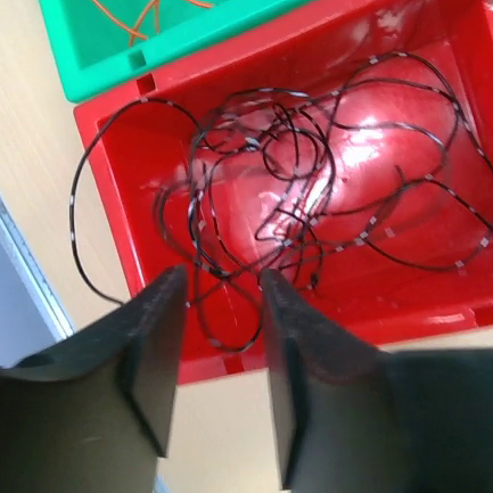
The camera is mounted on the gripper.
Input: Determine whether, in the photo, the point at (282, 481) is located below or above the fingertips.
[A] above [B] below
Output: B
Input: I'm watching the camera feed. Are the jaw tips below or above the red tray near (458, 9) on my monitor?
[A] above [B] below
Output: B
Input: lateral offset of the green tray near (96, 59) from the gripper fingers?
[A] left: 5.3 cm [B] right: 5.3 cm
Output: A
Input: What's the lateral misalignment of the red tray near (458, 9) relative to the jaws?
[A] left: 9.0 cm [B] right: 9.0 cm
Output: B
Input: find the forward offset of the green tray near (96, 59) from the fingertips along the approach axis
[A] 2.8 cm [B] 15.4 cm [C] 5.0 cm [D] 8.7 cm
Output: D
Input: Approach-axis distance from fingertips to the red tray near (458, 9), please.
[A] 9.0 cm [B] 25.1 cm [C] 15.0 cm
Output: A
